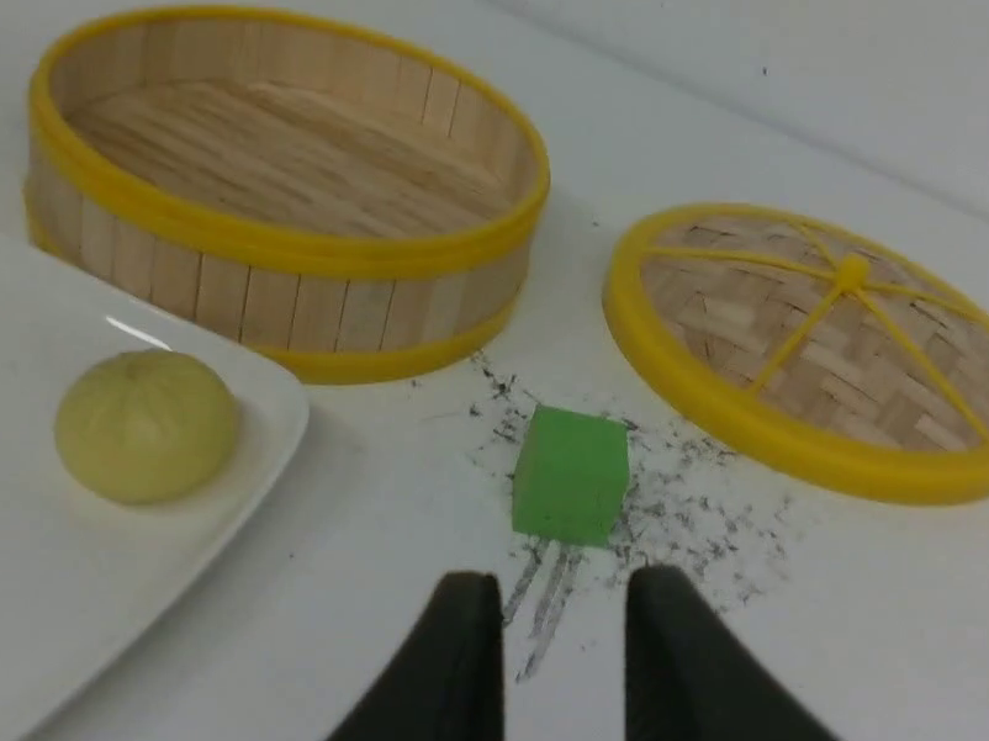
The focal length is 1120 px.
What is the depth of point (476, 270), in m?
0.451
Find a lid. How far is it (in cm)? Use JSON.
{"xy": [808, 344], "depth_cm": 50.2}
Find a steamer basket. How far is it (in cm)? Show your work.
Position in the image: (287, 178)
Endpoints: (44, 57), (518, 290)
Size in the image = sqrt((518 - 44)^2 + (290 - 57)^2) = 528 px
Actual size: about 22.0 cm
Distance from the camera = focal length * actual size / size in the image = 1120 * 22.0 / 528 = 46.7 cm
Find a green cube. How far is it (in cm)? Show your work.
Position in the image: (572, 467)
Endpoints: (557, 539), (586, 414)
Size in the image = sqrt((586 - 557)^2 + (539 - 414)^2) = 128 px
Actual size: about 4.6 cm
Distance from the camera = focal length * actual size / size in the image = 1120 * 4.6 / 128 = 40.2 cm
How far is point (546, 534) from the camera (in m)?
0.404
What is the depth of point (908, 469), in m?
0.466
